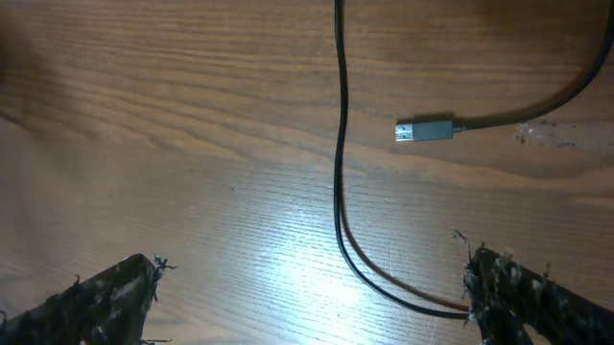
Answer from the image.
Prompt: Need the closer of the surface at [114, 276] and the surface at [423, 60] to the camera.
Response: the surface at [114, 276]

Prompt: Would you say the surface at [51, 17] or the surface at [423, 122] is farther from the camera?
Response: the surface at [51, 17]

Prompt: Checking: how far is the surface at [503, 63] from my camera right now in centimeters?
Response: about 21.0 cm

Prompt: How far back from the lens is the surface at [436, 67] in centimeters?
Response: about 22.1 cm

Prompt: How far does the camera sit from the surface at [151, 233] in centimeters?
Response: about 32.0 cm

